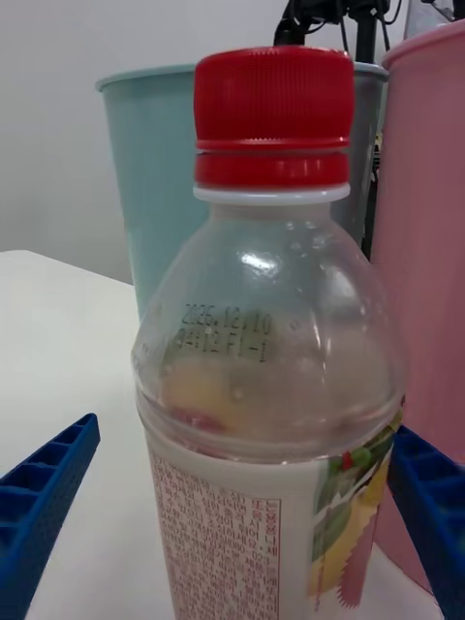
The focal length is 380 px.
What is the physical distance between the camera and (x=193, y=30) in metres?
1.52

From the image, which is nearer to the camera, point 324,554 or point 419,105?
point 324,554

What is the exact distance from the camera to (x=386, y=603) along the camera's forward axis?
170 mm

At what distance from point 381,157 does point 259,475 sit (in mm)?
138

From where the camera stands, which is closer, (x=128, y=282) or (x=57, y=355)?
(x=57, y=355)

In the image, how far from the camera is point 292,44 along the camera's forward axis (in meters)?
0.73

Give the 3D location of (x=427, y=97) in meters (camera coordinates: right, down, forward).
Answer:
(0.063, -0.068, 0.119)

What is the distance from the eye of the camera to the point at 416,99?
4.88 inches

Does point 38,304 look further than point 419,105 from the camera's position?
Yes

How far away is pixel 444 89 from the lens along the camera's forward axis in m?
0.11

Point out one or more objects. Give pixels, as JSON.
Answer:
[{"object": "red screw cap", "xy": [273, 115]}]

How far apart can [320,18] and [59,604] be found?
87.4 centimetres

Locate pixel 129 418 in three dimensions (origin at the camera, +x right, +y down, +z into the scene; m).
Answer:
(-0.075, 0.080, 0.288)

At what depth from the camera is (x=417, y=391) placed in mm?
149

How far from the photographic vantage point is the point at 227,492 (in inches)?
3.05

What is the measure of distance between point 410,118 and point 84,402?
0.29 metres

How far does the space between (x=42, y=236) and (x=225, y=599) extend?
1.39 m

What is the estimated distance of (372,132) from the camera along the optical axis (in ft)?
0.59
